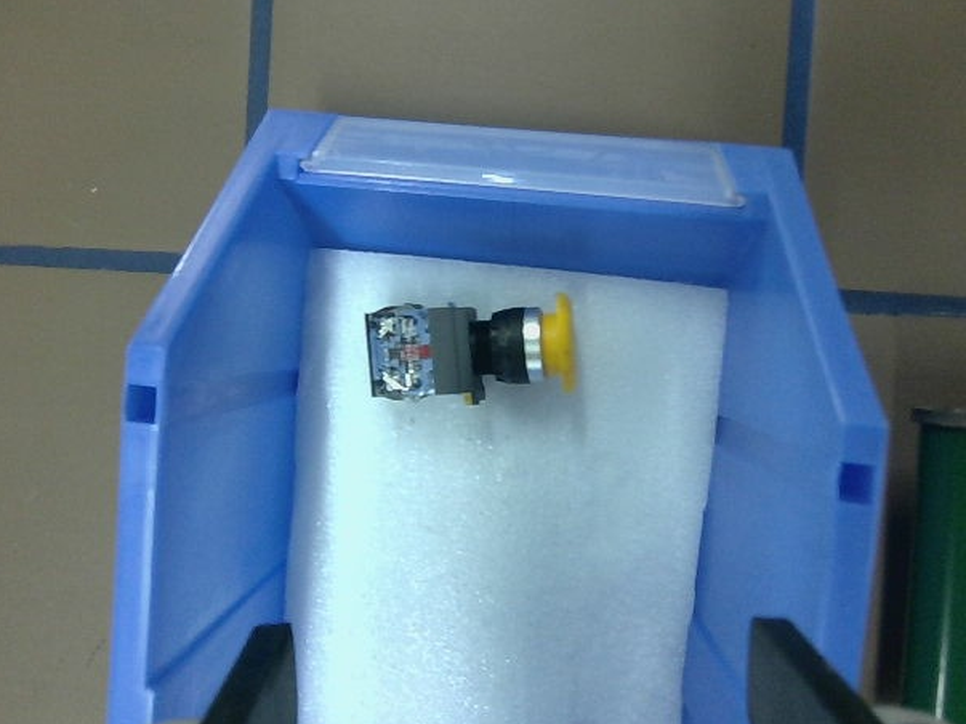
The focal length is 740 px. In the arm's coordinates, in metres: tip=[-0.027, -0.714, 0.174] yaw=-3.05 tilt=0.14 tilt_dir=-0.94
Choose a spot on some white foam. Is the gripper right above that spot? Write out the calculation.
White foam: pixel (494, 553)
Spot straight below the gripper: (517, 515)
Error right in the picture ≈ -0.010 m
Error up in the picture ≈ -0.015 m
Picture right, in the arm's axes = (cos(yaw), sin(yaw)) = (cos(-3.05), sin(-3.05)) = (-0.996, -0.091)
Picture up, in the arm's axes = (-sin(yaw), cos(yaw)) = (0.091, -0.996)
Move = error right * picture right + error up * picture up = -0.010 * (-0.996, -0.091) + (-0.015) * (0.091, -0.996) = (0.009, 0.016) m
Target = tip + move = (-0.027, -0.714) + (0.009, 0.016) = (-0.018, -0.698) m
Distance to move = sqrt(0.009^2 + 0.016^2) = 0.018 m
Lined up (within 0.02 m)? 0.018 < 0.02, so yes
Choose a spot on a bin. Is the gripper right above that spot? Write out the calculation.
Bin: pixel (694, 213)
Spot straight below the gripper: (517, 515)
Error right in the picture ≈ 0.065 m
Error up in the picture ≈ 0.114 m
Picture right, in the arm's axes = (cos(yaw), sin(yaw)) = (cos(-3.05), sin(-3.05)) = (-0.996, -0.091)
Picture up, in the arm's axes = (-sin(yaw), cos(yaw)) = (0.091, -0.996)
Move = error right * picture right + error up * picture up = 0.065 * (-0.996, -0.091) + 0.114 * (0.091, -0.996) = (-0.054, -0.119) m
Target = tip + move = (-0.027, -0.714) + (-0.054, -0.119) = (-0.081, -0.833) m
Distance to move = sqrt((-0.054)^2 + (-0.119)^2) = 0.131 m
Lined up (within 0.02 m)? 0.131 >= 0.02, so no
